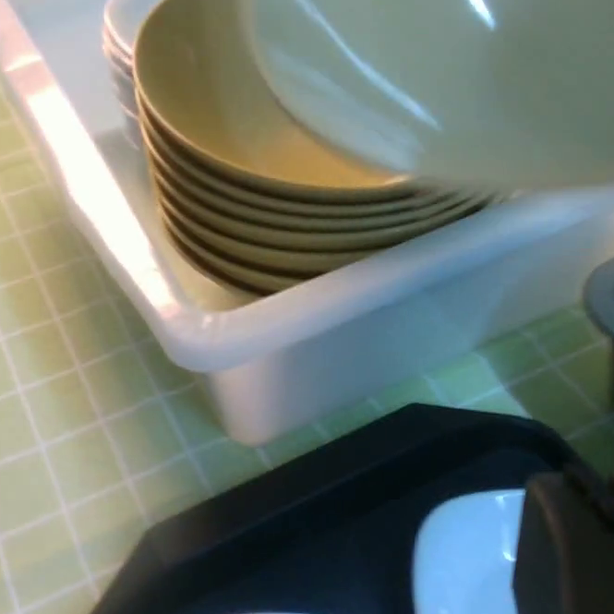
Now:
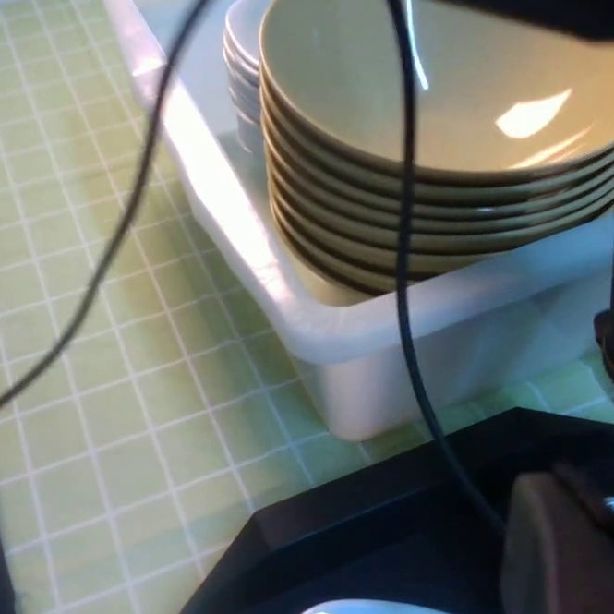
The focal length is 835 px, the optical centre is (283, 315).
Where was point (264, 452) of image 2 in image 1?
[161, 462]
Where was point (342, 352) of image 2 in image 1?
[228, 358]
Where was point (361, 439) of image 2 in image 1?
[260, 442]
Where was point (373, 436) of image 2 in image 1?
[272, 438]
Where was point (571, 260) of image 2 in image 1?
[457, 253]
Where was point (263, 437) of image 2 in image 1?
[159, 446]
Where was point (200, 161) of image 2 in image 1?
[78, 162]
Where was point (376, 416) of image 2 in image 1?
[273, 419]
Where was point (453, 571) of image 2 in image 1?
[355, 573]
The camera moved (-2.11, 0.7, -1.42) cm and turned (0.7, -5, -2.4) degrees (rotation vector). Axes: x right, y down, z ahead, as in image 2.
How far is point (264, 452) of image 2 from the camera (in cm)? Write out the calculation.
In image 1: (161, 462)
Lens distortion: small
Corrected for the turn = (161, 462) rotated by (-0.7, 5, 2.4) degrees = (228, 467)
Parallax in x = 228 − 264 = -36 px
Pixels from centre = 228 − 283 = -55 px
Depth = (focal length × move right − pixels from centre × move ahead) ÷ parallax = (835 × (-2.11) − (-55) × (-1.42)) ÷ (-36) = (-1761.85 − 78.1) ÷ (-36) = -1839.95 ÷ (-36) = 51.1 cm
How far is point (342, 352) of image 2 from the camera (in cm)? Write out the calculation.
In image 1: (228, 358)
Lens distortion: small
Corrected for the turn = (228, 358) rotated by (-0.7, 5, 2.4) degrees = (299, 367)
Parallax in x = 299 − 342 = -43 px
Pixels from centre = 299 − 283 = 16 px
Depth = (focal length × move right − pixels from centre × move ahead) ÷ parallax = (835 × (-2.11) − 16 × (-1.42)) ÷ (-43) = (-1761.85 − (-22.72)) ÷ (-43) = -1739.13 ÷ (-43) = 40.4 cm
